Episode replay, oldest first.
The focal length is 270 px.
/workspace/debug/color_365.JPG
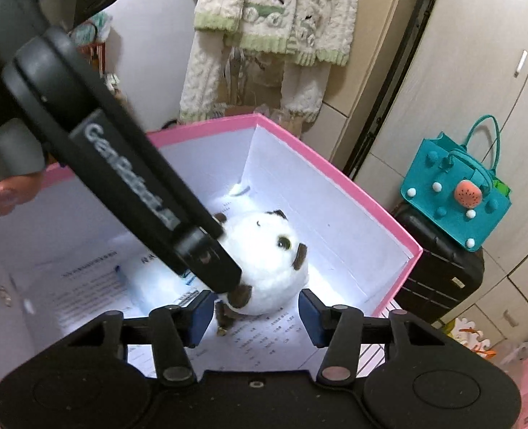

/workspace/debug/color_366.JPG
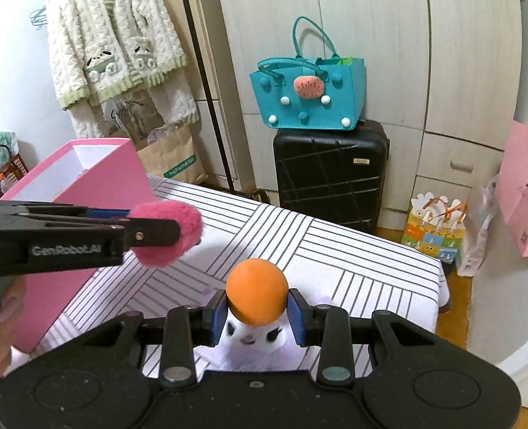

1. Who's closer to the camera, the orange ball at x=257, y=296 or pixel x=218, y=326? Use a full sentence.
Of pixel x=218, y=326 and the orange ball at x=257, y=296, the one nearer the lens is pixel x=218, y=326.
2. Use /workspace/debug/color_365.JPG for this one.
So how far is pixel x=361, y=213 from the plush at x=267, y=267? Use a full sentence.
Between pixel x=361, y=213 and the plush at x=267, y=267, the distance is 10.2 cm.
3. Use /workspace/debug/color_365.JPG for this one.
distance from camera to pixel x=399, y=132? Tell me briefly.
The photo places pixel x=399, y=132 at a depth of 77.5 cm.
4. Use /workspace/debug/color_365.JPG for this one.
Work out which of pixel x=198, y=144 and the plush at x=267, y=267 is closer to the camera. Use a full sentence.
From the camera's viewpoint, the closer of pixel x=198, y=144 and the plush at x=267, y=267 is the plush at x=267, y=267.
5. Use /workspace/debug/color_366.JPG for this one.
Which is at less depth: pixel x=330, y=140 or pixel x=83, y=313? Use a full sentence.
For pixel x=330, y=140 versus pixel x=83, y=313, closer to the camera is pixel x=83, y=313.
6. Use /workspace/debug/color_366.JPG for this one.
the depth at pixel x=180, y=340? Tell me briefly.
Pixel x=180, y=340 appears at a camera distance of 7.4 cm.
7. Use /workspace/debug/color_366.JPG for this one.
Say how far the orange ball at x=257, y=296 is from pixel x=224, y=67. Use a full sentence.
Taking depth into account, the orange ball at x=257, y=296 and pixel x=224, y=67 are 118.0 cm apart.
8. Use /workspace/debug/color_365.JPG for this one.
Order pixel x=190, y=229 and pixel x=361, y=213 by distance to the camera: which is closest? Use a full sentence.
Of pixel x=190, y=229 and pixel x=361, y=213, nearest the camera position is pixel x=190, y=229.
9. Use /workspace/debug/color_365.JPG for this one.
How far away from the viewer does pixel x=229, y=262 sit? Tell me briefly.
The depth of pixel x=229, y=262 is 11.3 cm.
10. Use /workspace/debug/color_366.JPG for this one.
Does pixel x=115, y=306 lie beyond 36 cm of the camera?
nope
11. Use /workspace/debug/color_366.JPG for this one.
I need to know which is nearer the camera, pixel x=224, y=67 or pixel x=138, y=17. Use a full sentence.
Of pixel x=224, y=67 and pixel x=138, y=17, the lower depth value goes to pixel x=138, y=17.
